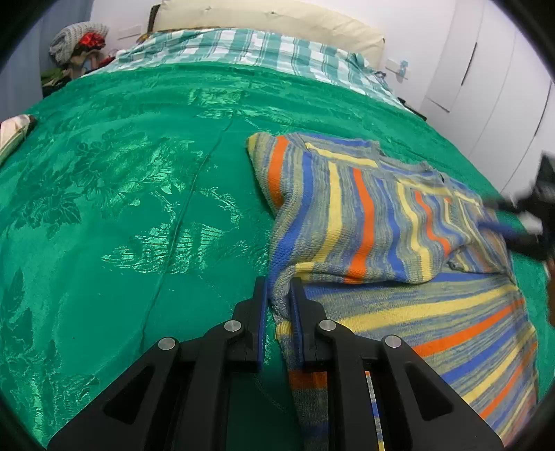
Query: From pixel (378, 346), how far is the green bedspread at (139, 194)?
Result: The straight-line distance between pixel (378, 346) and the green bedspread at (139, 194) is 6.3 in.
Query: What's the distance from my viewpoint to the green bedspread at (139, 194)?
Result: The z-distance from the camera to the green bedspread at (139, 194) is 4.9 in.
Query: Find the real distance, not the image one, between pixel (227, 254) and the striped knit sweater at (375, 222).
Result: Going straight from pixel (227, 254) to the striped knit sweater at (375, 222) covers 4.0 in.
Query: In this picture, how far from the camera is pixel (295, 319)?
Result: The distance from the camera to pixel (295, 319) is 3.3 in.
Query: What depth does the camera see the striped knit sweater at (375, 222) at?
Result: The striped knit sweater at (375, 222) appears at a camera distance of 5.5 in.
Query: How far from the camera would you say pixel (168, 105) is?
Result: From the viewpoint of this photo, pixel (168, 105) is 9.0 in away.
